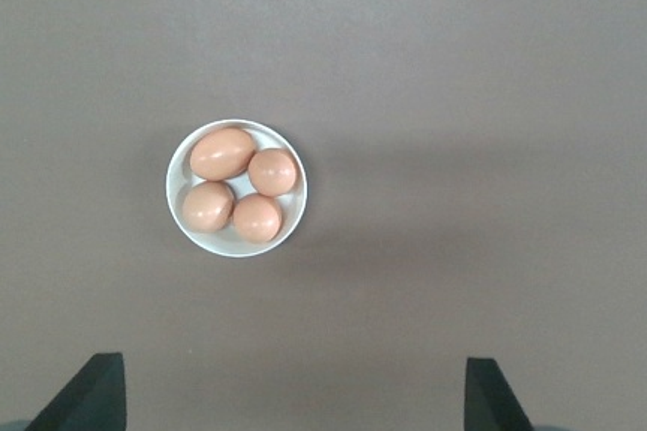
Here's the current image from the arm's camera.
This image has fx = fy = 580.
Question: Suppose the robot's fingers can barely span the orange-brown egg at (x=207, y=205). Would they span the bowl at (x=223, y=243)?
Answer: No.

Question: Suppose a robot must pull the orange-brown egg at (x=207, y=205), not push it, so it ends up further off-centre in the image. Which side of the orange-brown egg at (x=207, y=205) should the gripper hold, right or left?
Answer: Left.

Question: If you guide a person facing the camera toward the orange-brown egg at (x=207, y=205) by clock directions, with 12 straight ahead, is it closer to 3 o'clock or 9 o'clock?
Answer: 3 o'clock.

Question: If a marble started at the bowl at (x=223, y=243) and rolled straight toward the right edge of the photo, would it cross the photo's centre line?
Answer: Yes.

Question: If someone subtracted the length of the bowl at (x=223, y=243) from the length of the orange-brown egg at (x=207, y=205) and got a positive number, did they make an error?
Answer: Yes.

